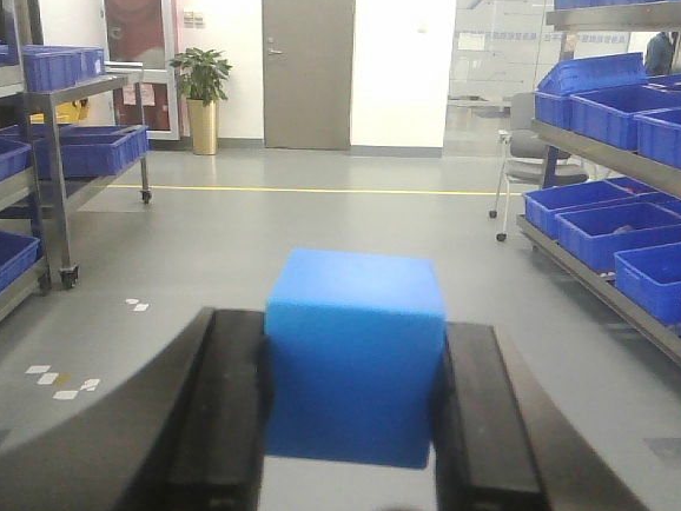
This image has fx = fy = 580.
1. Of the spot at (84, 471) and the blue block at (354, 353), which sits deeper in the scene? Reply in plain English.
For the spot at (84, 471) versus the blue block at (354, 353), the deeper object is the blue block at (354, 353).
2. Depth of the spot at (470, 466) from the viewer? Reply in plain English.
The spot at (470, 466) sits 7.6 cm from the camera.
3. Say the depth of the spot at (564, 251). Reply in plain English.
The camera sees the spot at (564, 251) at a depth of 261.0 cm.
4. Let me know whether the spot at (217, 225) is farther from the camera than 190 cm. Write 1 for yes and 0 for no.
1
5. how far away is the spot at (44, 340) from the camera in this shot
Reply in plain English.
Looking through the camera, the spot at (44, 340) is about 222.4 cm away.
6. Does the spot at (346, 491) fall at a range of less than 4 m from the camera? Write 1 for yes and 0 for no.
1
